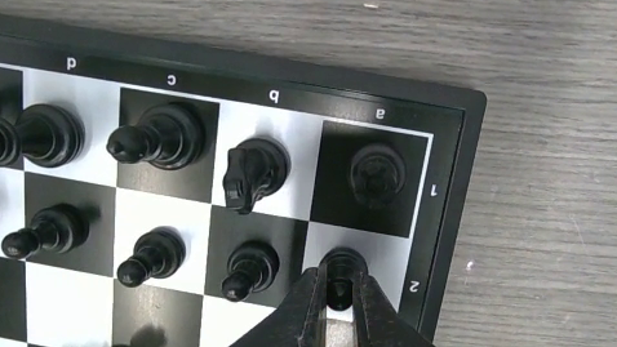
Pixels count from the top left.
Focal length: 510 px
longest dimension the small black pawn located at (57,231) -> I make the small black pawn located at (57,231) about 2.6 cm.
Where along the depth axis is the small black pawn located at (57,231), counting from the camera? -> It's roughly 15.8 cm from the lens.
